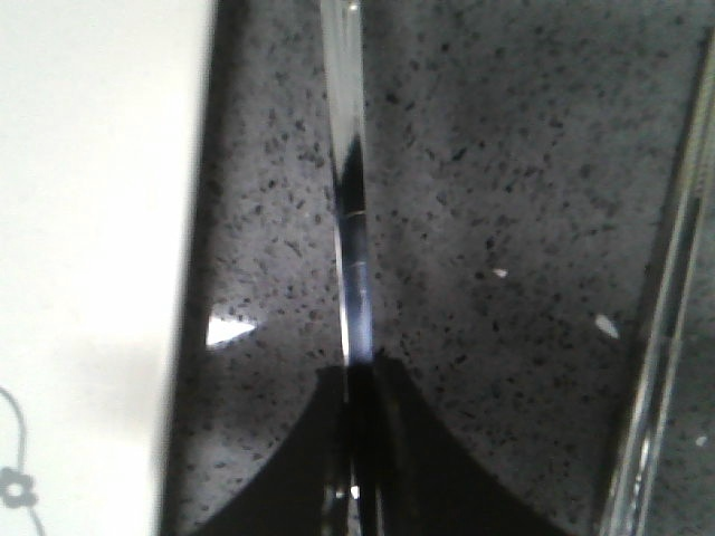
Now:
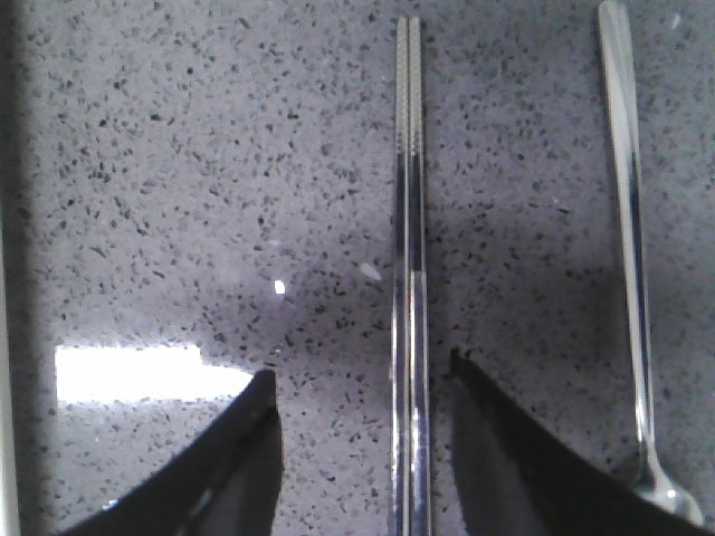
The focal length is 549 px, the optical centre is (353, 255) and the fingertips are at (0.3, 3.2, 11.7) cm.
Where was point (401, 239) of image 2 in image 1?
[656, 294]
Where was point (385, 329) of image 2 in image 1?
[610, 397]
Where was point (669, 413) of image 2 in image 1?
out of view
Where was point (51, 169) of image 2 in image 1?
[257, 140]
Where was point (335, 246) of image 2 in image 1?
[572, 288]
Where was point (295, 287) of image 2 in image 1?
[514, 329]
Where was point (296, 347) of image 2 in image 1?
[501, 400]
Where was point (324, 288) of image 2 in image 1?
[548, 337]
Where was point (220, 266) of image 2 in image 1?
[431, 289]
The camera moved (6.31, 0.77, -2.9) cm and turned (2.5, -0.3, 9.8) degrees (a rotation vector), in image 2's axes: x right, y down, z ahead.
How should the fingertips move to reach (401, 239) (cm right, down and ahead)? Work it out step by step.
Same point in image 1: (656, 294)
Lens distortion: small
Without the rotation = (656, 294) rotated by (-2.5, 0.3, -9.8) degrees = (665, 265)
Parallax in x = 665 - 401 = 264 px
Pixels from centre = 665 - 353 = 312 px
Depth = (focal length × move right - pixels from centre × move ahead) / parallax = (549 × 6.31 - 312 × (-2.9)) / 264 = (3464.19 - (-904.8)) / 264 = 4368.99 / 264 = 16.5 cm
Right of the camera = (x - centre x) × depth / focal length = (401 - 353) × 16.5 / 549 = 1.4 cm
Down from the camera = (y - centre y) × depth / focal length = (239 - 255) × 16.5 / 549 = -0.5 cm
From the fingertips = (right, down, depth) - fingertips = (1.4, -0.5, 16.5) - (0.3, 3.2, 11.7) = (1.1, -3.7, 4.8) cm
Would the fingertips close on that exact spot? no
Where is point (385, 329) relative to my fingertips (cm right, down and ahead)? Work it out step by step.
Same point in image 1: (610, 397)
Lens distortion: small
Without the rotation = (610, 397) rotated by (-2.5, 0.3, -9.8) degrees = (639, 376)
Parallax in x = 639 - 385 = 254 px
Pixels from centre = 639 - 353 = 286 px
Depth = (focal length × move right - pixels from centre × move ahead) / parallax = (549 × 6.31 - 286 × (-2.9)) / 254 = (3464.19 - (-829.4)) / 254 = 4293.59 / 254 = 16.9 cm
Right of the camera = (x - centre x) × depth / focal length = (385 - 353) × 16.9 / 549 = 1.0 cm
Down from the camera = (y - centre y) × depth / focal length = (329 - 255) × 16.9 / 549 = 2.3 cm
From the fingertips = (right, down, depth) - fingertips = (1.0, 2.3, 16.9) - (0.3, 3.2, 11.7) = (0.7, -0.9, 5.2) cm
Would the fingertips close on that exact spot? no
